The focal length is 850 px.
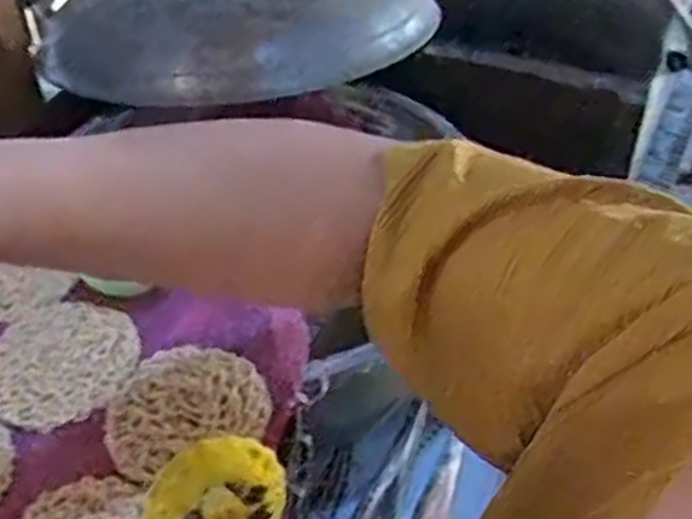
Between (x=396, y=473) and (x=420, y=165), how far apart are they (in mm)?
389

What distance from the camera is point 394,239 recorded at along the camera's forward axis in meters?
0.342

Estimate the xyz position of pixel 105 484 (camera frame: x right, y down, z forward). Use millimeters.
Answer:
(-114, 107, 414)

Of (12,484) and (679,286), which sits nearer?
(679,286)

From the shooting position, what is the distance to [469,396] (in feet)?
1.125

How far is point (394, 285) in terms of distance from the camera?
0.342m

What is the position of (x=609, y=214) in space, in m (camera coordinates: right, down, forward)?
(0.096, -0.017, 0.306)

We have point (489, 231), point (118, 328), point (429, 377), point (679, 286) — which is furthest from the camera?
point (118, 328)

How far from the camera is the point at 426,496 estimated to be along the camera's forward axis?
0.664 meters

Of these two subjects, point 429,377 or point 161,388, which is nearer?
point 429,377

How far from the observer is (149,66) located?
2.795 ft

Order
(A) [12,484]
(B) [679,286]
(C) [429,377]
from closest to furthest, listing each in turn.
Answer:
(B) [679,286], (C) [429,377], (A) [12,484]

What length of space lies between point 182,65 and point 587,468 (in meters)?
0.663

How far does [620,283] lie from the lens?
28.1cm

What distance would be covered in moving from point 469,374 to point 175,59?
60.9 cm

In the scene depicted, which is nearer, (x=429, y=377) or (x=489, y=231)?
(x=489, y=231)

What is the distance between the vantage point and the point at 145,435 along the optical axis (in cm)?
43.3

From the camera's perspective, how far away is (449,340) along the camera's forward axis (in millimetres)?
334

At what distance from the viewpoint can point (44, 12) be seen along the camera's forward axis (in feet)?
3.425

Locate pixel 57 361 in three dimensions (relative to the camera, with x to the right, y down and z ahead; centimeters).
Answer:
(-15.5, 5.5, 46.6)

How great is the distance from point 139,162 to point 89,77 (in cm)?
55.5

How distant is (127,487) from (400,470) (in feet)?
1.000

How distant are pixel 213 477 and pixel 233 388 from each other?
5.1 cm
